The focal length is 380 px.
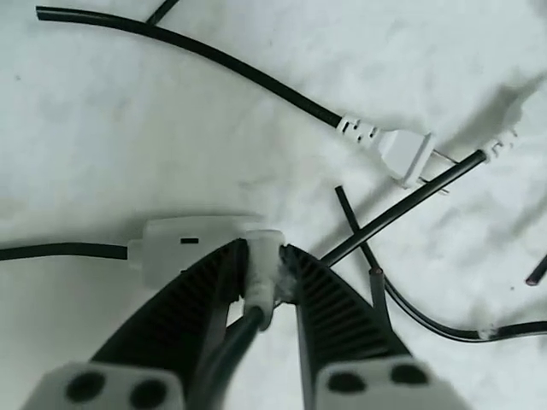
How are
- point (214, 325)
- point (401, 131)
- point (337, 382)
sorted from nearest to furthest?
point (337, 382)
point (214, 325)
point (401, 131)

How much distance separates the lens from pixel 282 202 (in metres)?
0.165

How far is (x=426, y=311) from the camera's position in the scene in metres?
0.167

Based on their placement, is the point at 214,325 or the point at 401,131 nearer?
the point at 214,325

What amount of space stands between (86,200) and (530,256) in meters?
0.191

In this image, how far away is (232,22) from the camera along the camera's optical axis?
0.535 ft

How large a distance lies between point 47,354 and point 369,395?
148mm

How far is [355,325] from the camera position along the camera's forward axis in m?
0.094

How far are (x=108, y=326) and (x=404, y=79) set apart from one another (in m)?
0.164

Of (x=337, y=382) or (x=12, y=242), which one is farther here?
(x=12, y=242)

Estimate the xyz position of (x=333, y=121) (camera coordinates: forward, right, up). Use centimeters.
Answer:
(16.1, 2.2, 3.5)

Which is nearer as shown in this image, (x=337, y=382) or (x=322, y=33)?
(x=337, y=382)

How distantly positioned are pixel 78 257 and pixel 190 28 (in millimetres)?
107

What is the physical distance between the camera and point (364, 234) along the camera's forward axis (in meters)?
0.158

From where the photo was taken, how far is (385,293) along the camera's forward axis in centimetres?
16.6

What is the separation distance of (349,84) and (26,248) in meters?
0.151

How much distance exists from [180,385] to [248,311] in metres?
0.041

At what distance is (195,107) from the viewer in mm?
163

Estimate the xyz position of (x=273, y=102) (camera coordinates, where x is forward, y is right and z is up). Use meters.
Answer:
(0.164, -0.003, 0.044)

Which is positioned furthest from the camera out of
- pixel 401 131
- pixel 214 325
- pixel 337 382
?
pixel 401 131

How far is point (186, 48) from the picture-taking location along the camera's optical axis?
160mm

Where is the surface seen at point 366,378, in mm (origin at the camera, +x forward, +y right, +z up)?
(75, 16, -34)

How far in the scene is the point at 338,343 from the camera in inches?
3.50
